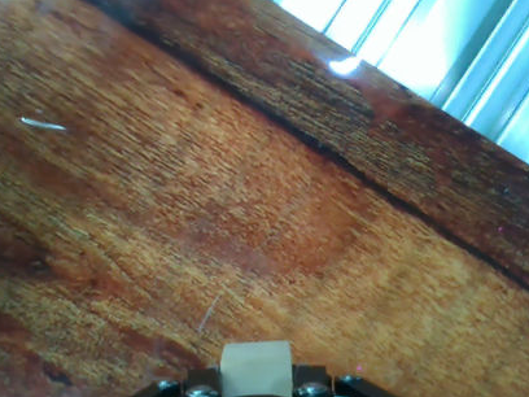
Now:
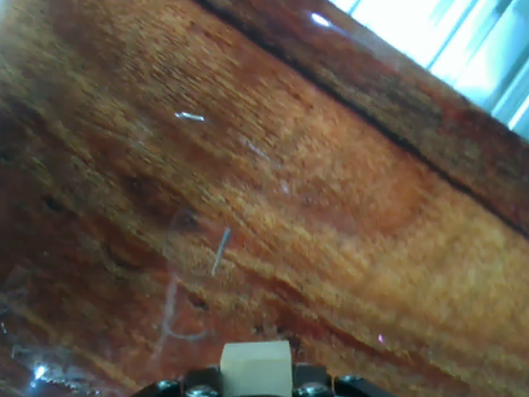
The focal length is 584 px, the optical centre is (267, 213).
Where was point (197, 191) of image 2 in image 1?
[50, 223]
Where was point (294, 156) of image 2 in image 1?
[180, 172]
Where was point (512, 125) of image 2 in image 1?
[469, 122]
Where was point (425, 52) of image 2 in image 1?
[350, 31]
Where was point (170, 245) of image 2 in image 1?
[16, 299]
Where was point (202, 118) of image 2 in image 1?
[54, 126]
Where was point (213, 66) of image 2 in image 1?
[65, 57]
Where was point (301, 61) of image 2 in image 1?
[183, 46]
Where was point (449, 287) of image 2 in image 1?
[397, 340]
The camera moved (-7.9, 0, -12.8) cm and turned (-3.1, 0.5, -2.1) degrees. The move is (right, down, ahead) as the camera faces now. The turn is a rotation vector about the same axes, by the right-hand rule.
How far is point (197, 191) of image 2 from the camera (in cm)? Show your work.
Match in image 1: (50, 223)
Lens distortion: small
With the camera's turn undone = (50, 223) rotated by (3.1, -0.5, 2.1) degrees = (44, 183)
Shift in x = 44 - 197 = -153 px
Pixels from centre = 44 - 267 = -223 px
Depth = (focal length * move right - pixels from centre * move ahead) / shift = (584 * (-7.9) - (-223) * (-12.8)) / (-153) = (-4613.6 - 2854.4) / (-153) = -7468 / (-153) = 48.8 cm
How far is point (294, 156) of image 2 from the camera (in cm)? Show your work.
Match in image 1: (180, 172)
Lens distortion: small
With the camera's turn undone = (180, 172) rotated by (3.1, -0.5, 2.1) degrees = (176, 137)
Shift in x = 176 - 294 = -118 px
Pixels from centre = 176 - 267 = -91 px
Depth = (focal length * move right - pixels from centre * move ahead) / shift = (584 * (-7.9) - (-91) * (-12.8)) / (-118) = (-4613.6 - 1164.8) / (-118) = -5778.4 / (-118) = 49.0 cm
